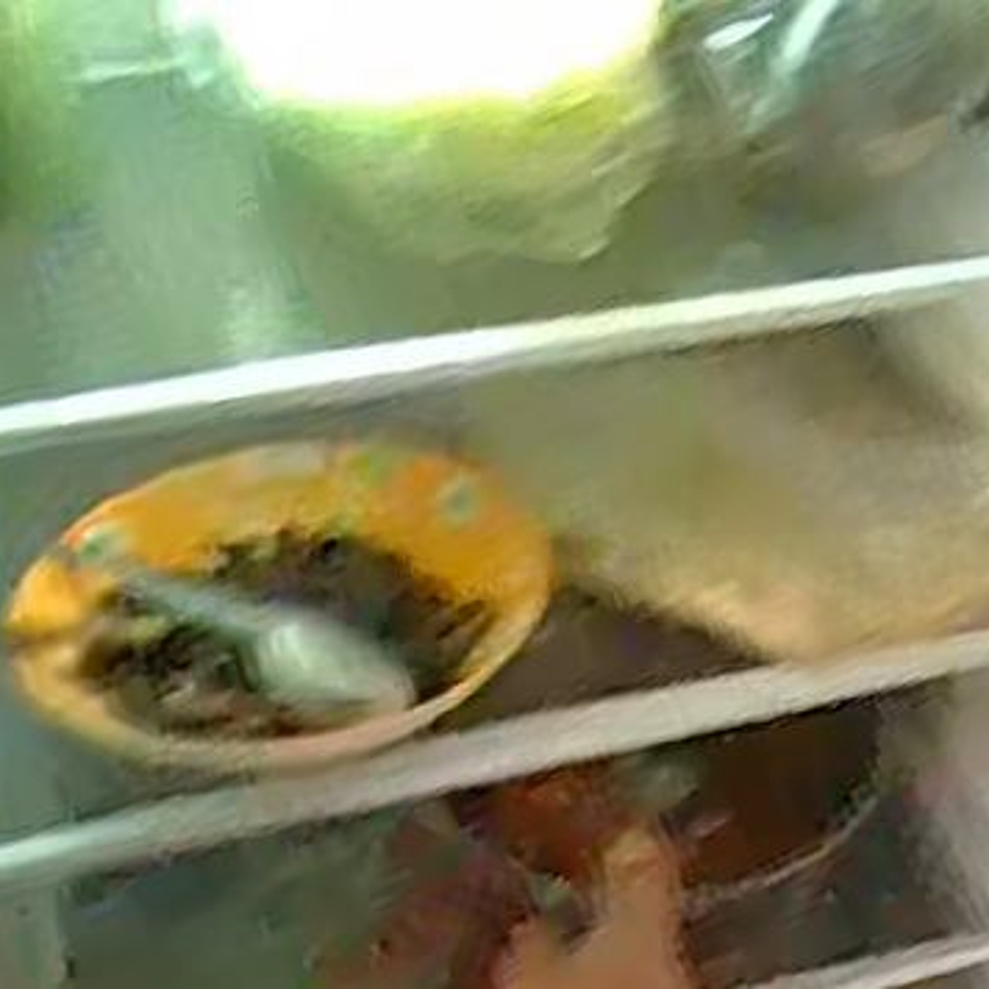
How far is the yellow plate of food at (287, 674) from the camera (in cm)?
63.5
